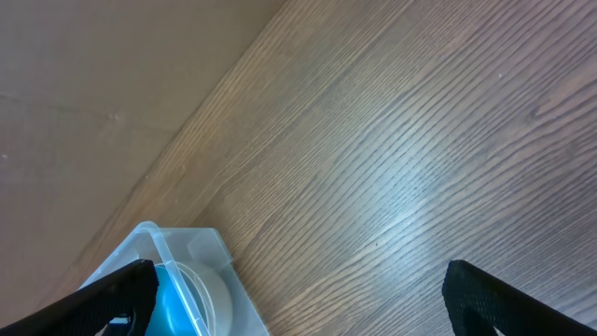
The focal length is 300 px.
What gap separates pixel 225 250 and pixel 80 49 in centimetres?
35.3

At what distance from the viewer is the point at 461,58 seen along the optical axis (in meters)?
0.371

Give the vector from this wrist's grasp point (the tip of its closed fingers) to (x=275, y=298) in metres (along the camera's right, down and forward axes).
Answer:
(-0.031, 0.168, 0.371)

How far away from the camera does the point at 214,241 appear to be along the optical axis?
0.521 metres

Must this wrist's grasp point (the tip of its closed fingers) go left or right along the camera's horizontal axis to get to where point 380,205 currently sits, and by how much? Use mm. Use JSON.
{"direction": "right", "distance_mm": 113}

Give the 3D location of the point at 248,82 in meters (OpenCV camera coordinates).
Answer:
(-0.081, -0.144, 0.519)

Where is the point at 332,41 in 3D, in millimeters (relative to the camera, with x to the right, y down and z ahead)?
(55, -188, 452)

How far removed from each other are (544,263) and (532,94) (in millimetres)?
185

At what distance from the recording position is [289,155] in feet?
1.549

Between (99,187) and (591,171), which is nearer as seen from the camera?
(591,171)

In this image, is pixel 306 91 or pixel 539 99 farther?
pixel 306 91

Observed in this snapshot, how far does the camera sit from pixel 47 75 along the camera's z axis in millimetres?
370

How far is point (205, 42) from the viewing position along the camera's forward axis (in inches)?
18.63

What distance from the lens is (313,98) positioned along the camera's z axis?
46.0cm

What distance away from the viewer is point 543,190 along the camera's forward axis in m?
0.325

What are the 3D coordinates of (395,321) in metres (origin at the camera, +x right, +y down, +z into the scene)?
(0.127, 0.198, 0.385)

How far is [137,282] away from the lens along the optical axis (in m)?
0.085

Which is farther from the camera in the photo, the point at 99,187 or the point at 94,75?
the point at 99,187

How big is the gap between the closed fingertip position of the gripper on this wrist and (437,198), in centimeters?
32.8

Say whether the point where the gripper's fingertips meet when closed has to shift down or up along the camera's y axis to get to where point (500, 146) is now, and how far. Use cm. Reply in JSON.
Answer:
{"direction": "up", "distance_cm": 5.9}

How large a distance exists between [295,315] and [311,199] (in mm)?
175

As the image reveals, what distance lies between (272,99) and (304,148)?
0.103m

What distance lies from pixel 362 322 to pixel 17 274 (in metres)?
0.696

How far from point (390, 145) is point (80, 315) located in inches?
15.15

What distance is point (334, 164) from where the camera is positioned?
0.437 metres

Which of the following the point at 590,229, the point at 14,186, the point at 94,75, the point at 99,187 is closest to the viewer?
the point at 590,229

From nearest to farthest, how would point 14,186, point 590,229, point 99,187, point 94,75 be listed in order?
point 590,229 < point 94,75 < point 14,186 < point 99,187
